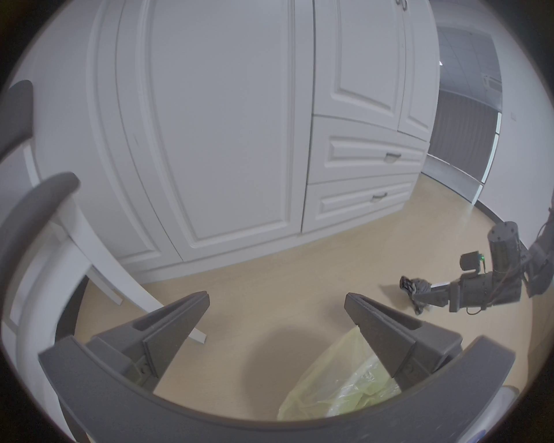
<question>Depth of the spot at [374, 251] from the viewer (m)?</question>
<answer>That's 0.550 m.</answer>
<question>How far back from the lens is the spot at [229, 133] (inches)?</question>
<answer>Roughly 10.7 in.</answer>
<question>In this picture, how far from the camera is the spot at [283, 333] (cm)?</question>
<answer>That's 33.9 cm.</answer>
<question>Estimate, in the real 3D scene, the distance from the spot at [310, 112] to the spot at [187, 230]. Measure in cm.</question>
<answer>42.4 cm or so.</answer>
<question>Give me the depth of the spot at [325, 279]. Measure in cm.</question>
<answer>Around 46.8 cm.</answer>
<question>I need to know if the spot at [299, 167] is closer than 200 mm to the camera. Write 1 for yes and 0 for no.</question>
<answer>0</answer>
